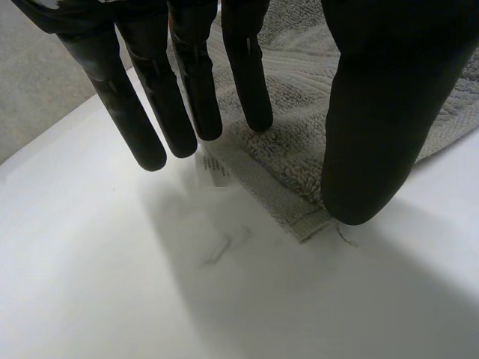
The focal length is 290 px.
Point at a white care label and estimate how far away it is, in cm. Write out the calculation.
Location: (212, 173)
Edges: (198, 183), (218, 161)
Span in pixels = √((218 - 198)² + (183 - 161)²) = 30 px
Actual span ≈ 1.8 cm
Depth = focal length × actual span / span in pixels = 290 × 1.8 / 30 = 17.4 cm
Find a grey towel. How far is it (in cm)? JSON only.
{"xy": [277, 162], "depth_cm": 15.3}
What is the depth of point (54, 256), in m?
0.201
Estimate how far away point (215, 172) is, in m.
0.175
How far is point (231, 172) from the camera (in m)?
0.166
